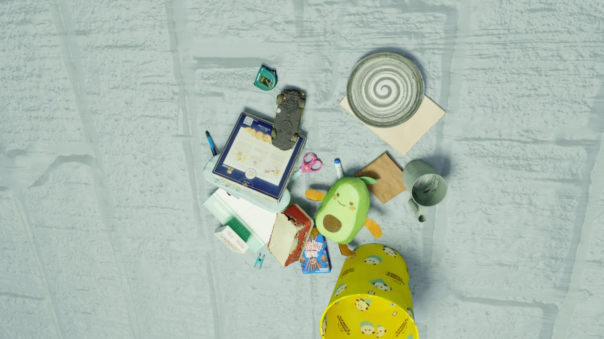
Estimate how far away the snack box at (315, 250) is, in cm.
123.4
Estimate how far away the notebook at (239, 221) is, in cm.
122.0
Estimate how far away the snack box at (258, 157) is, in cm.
109.0
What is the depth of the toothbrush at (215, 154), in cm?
118.5
